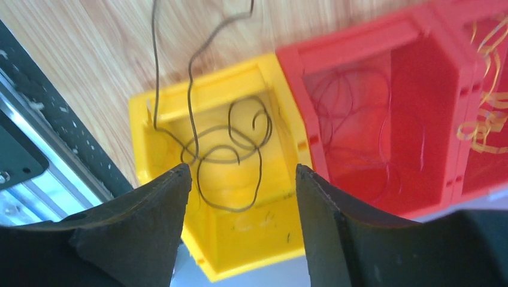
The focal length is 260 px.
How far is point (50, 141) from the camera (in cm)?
23.9
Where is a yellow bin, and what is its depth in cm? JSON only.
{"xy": [237, 241], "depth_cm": 26.9}
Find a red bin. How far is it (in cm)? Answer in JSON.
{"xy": [381, 76], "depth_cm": 24.9}
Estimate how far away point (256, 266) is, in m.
0.245
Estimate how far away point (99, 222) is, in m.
0.071
